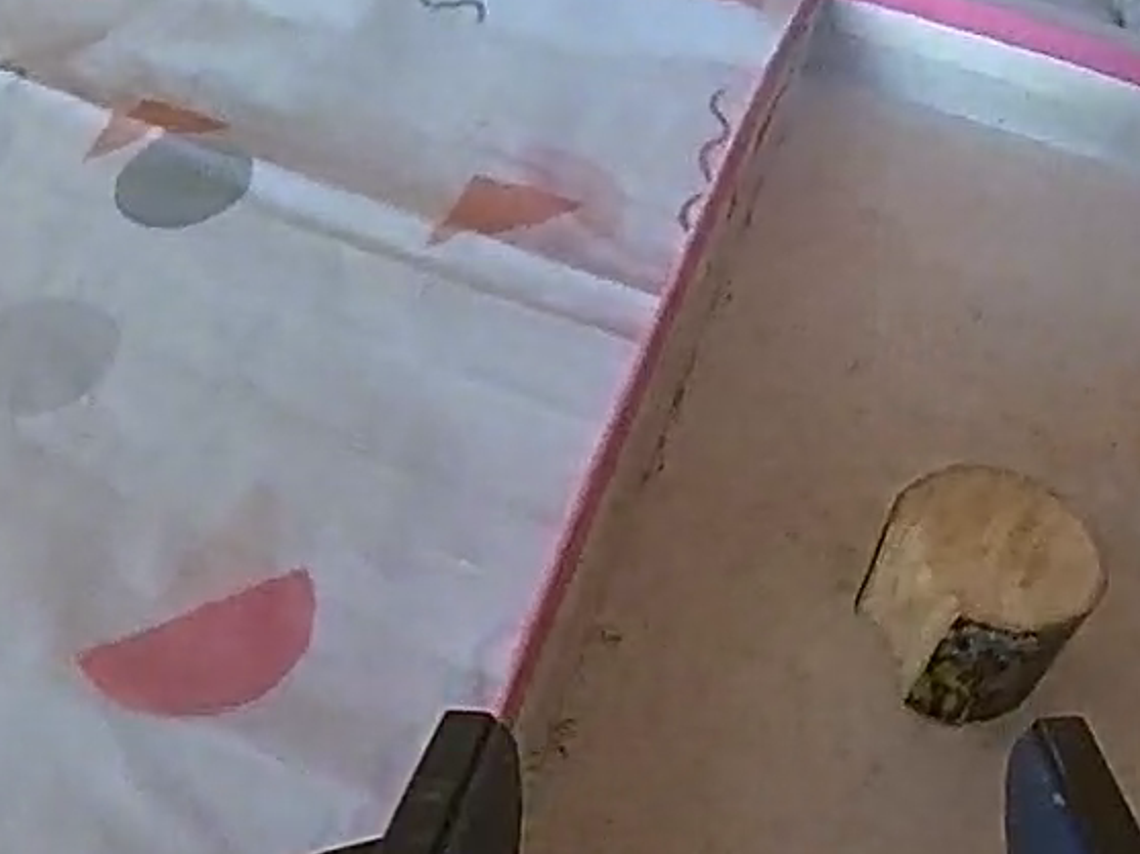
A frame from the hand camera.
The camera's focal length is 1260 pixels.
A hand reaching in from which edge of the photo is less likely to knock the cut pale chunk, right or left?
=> Left
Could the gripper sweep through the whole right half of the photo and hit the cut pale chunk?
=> Yes
